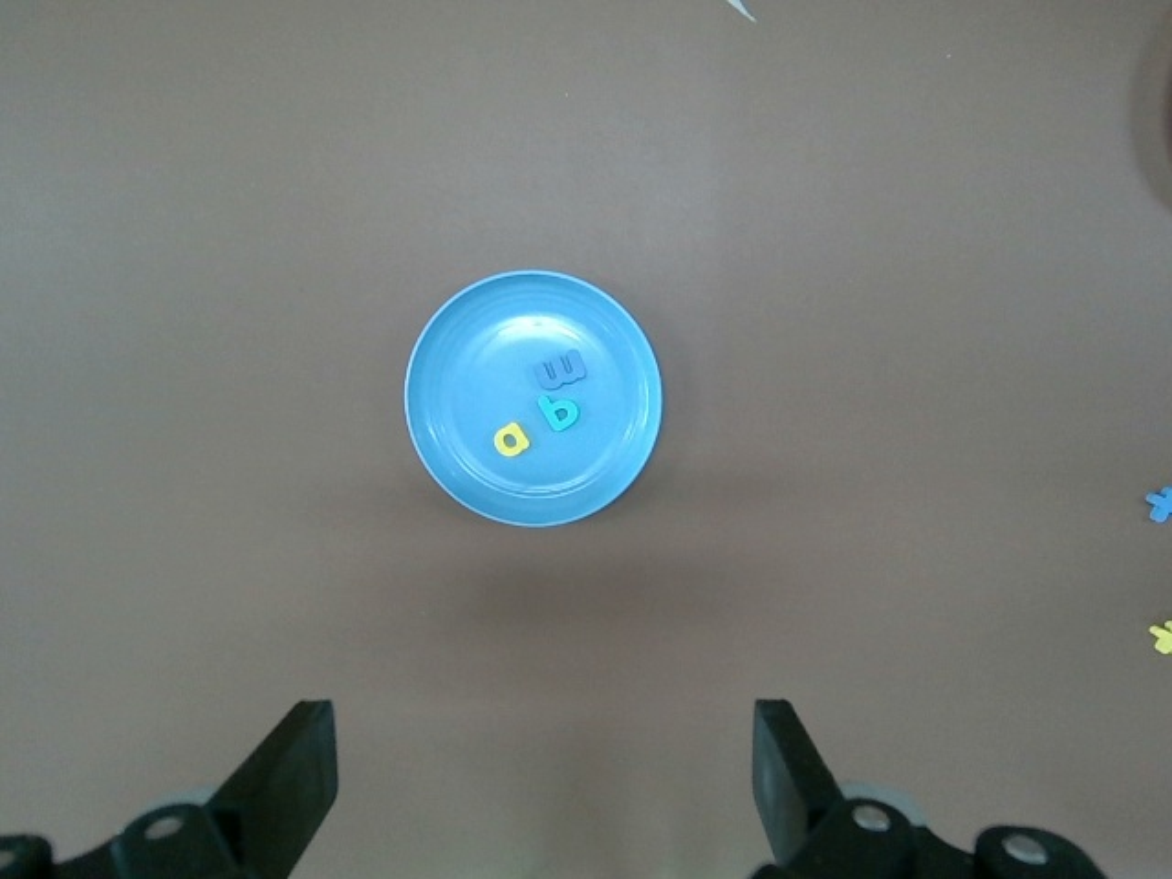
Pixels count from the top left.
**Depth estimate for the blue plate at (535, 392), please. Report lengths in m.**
around 0.561 m

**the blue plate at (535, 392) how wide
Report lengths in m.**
around 0.196 m

